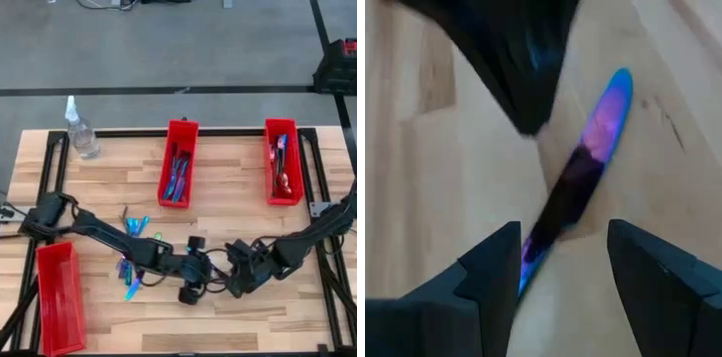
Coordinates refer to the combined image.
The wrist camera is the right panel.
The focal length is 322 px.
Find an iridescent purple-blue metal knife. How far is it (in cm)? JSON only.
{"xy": [592, 149], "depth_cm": 17.6}
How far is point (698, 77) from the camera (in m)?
0.19
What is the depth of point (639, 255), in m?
0.08
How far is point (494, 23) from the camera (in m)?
0.11
